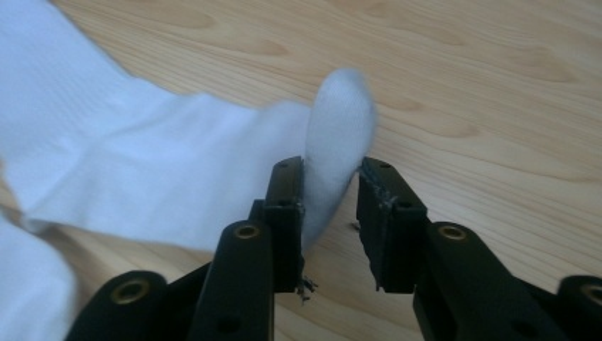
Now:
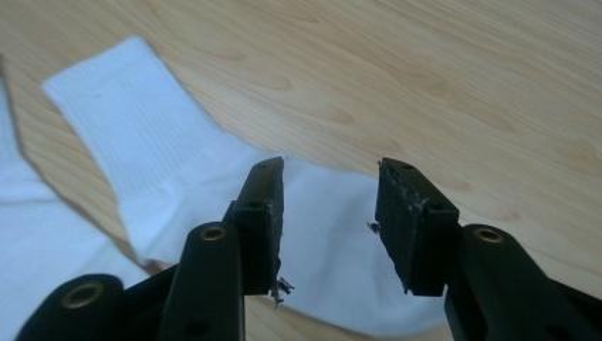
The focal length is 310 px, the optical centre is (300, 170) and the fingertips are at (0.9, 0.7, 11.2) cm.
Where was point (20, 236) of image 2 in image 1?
out of view
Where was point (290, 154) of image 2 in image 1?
[215, 94]
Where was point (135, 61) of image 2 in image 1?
[24, 10]
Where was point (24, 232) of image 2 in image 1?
out of view
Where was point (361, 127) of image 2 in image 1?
[295, 57]
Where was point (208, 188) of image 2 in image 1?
[115, 141]
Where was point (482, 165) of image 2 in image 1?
[432, 82]
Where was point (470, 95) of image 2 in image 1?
[414, 13]
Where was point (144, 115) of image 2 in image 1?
[36, 68]
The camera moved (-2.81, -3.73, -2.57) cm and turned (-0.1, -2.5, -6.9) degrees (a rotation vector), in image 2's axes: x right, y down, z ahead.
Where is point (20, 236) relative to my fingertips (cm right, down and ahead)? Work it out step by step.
In image 1: out of view, so can't triangulate
Depth ≈ 16.7 cm
Right of the camera = (x - centre x) · depth / focal length = (20 - 300) · 16.7 / 310 = -15.1 cm
Down from the camera = (y - centre y) · depth / focal length = (236 - 170) · 16.7 / 310 = 3.6 cm
From the fingertips = (right, down, depth) - fingertips = (-15.1, 3.6, 16.7) - (0.9, 0.7, 11.2) = (-16.0, 2.9, 5.5) cm
Would the fingertips close on that exact spot? no
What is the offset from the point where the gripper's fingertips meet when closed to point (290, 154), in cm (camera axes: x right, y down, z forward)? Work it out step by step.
In image 1: (215, 94)
Lens distortion: small
Without the rotation = (215, 94) rotated by (0.1, 2.5, 6.9) degrees = (239, 85)
Parallax in y = 85 - 154 = -69 px
Pixels from centre = 85 - 170 = -85 px
Depth = (focal length · move down - pixels from centre · move ahead) / parallax = (310 · (-3.73) - (-85) · (-2.57)) / (-69) = (-1156.3 - 218.45) / (-69) = -1374.75 / (-69) = 19.9 cm
Right of the camera = (x - centre x) · depth / focal length = (290 - 300) · 19.9 / 310 = -0.6 cm
Down from the camera = (y - centre y) · depth / focal length = (154 - 170) · 19.9 / 310 = -1.0 cm
From the fingertips = (right, down, depth) - fingertips = (-0.6, -1.0, 19.9) - (0.9, 0.7, 11.2) = (-1.5, -1.7, 8.7) cm
Would the fingertips close on that exact spot? no
